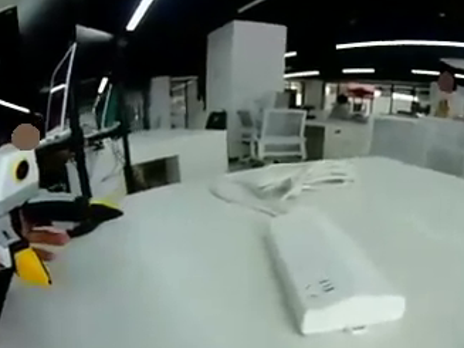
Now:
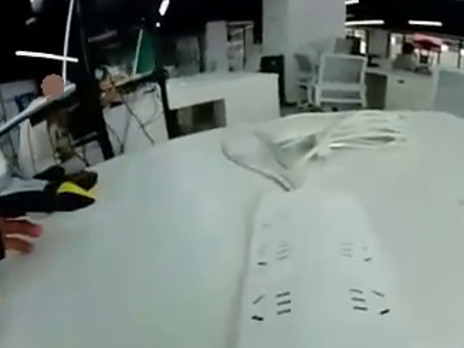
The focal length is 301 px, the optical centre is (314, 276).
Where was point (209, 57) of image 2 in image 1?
[153, 114]
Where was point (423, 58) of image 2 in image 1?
[357, 107]
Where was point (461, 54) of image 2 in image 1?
[393, 98]
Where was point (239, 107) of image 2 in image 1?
[191, 163]
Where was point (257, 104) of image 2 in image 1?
[208, 160]
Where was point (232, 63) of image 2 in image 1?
[174, 120]
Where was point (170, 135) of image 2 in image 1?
[130, 190]
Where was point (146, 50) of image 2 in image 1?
[111, 102]
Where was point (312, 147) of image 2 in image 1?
[288, 189]
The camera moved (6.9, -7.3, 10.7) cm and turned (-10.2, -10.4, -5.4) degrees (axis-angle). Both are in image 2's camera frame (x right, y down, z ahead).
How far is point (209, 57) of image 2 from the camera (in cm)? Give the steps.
Match in image 1: (153, 114)
Lens distortion: too large to triangulate
Depth ≈ 382.8 cm
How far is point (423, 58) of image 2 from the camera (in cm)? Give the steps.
Match in image 1: (357, 107)
Lens distortion: too large to triangulate
Depth ≈ 356.5 cm
